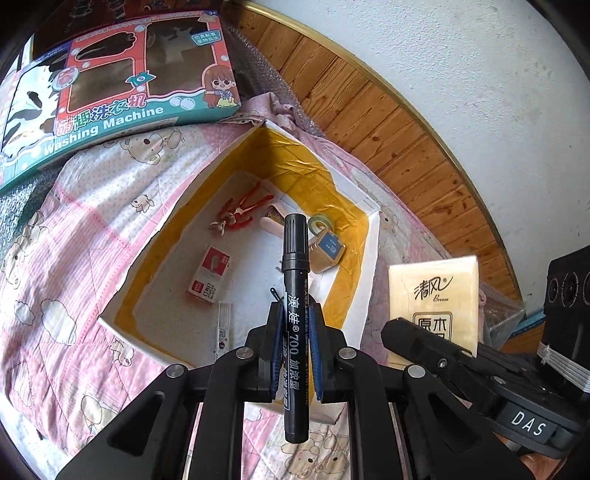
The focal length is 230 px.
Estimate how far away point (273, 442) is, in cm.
23.2
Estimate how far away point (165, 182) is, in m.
0.298
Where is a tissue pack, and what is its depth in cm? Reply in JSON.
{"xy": [435, 295], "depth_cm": 10.5}
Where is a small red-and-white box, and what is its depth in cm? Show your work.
Pixel: (210, 275)
Edges: (197, 268), (223, 280)
Size in the image = √((223 - 197)² + (280 - 268)²) = 29 px
True size ≈ 3.6 cm
Depth = focal length · true size / size in the image = 230 · 3.6 / 29 = 28.6 cm
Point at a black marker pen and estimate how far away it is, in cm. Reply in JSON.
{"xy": [294, 281], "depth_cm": 12.2}
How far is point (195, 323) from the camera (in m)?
0.255
